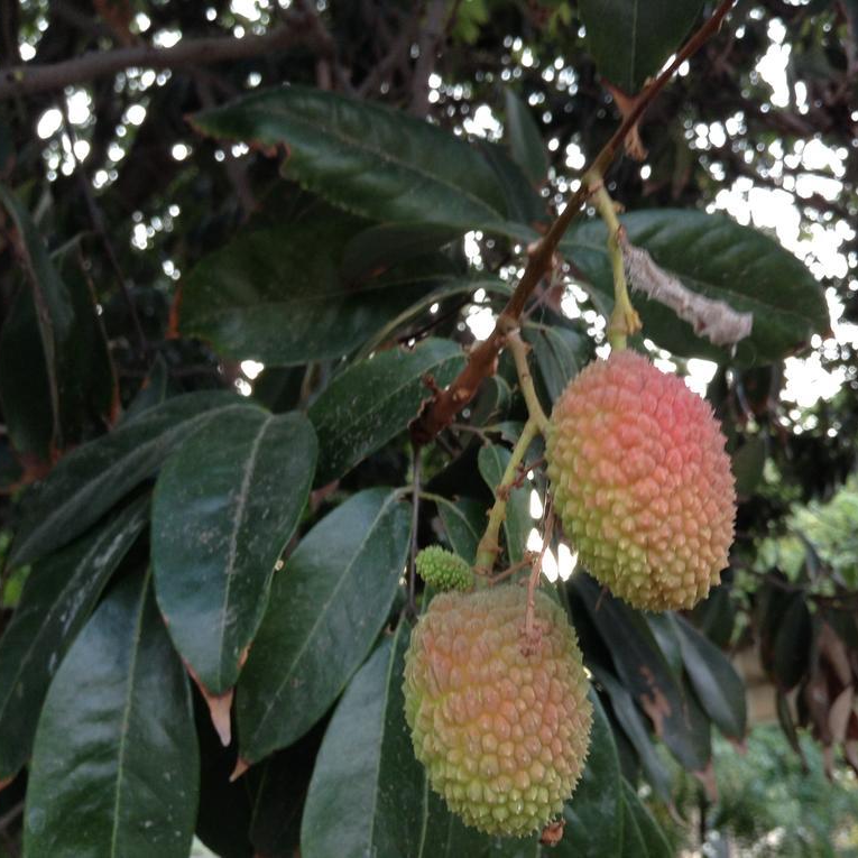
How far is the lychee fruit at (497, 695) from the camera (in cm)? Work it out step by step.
Endpoints: (500, 584), (500, 837)
Real span ≈ 4.0 cm
Apparent span = 837 - 584 = 253 px
Focal length ≈ 1060 px
Distance = focal length × real span / apparent span = 1060 × 4.0 / 253 = 16.8 cm
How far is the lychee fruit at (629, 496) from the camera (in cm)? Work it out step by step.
Endpoints: (637, 352), (637, 609)
Real span ≈ 3.9 cm
Apparent span = 609 - 352 = 257 px
Distance = focal length × real span / apparent span = 1060 × 3.9 / 257 = 16.1 cm
